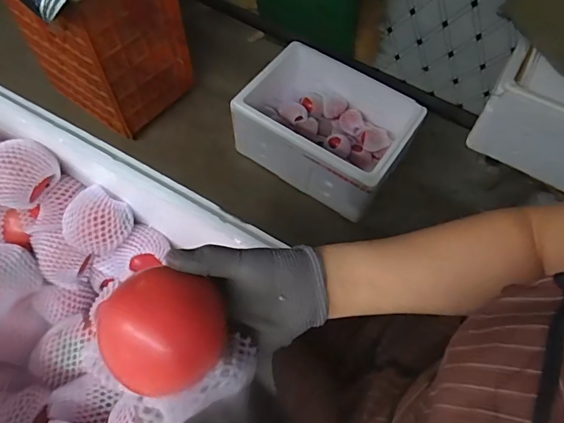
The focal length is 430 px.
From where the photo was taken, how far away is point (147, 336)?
273 mm

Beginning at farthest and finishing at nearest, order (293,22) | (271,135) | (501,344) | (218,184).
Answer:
(293,22) > (218,184) > (271,135) > (501,344)

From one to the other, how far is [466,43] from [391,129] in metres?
0.364

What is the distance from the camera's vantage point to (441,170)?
1.474 m

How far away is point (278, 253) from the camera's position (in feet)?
1.084

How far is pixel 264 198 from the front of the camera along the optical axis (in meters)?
1.418

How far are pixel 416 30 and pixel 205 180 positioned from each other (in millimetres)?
875

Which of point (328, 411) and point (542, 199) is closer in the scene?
point (328, 411)

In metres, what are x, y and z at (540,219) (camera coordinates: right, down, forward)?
(0.214, 0.006, 0.354)

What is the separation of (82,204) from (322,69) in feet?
3.554

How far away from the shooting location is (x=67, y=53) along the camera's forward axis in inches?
51.76

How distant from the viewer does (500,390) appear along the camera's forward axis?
0.758ft

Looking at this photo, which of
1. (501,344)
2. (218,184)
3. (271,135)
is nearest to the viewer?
(501,344)

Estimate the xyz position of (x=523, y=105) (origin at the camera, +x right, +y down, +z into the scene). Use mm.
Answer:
(580, -254, 1007)

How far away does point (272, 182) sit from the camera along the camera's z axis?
146.1 centimetres

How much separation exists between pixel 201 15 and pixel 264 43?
27.9 centimetres

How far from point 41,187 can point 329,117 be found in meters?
1.082

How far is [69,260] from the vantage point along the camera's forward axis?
58.0 cm

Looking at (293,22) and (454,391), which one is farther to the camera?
(293,22)

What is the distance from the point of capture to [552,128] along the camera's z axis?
40.49 inches

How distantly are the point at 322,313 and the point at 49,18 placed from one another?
105.0cm

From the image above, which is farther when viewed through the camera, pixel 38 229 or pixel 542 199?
pixel 542 199

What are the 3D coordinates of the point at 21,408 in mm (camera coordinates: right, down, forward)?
(-306, 230, 524)
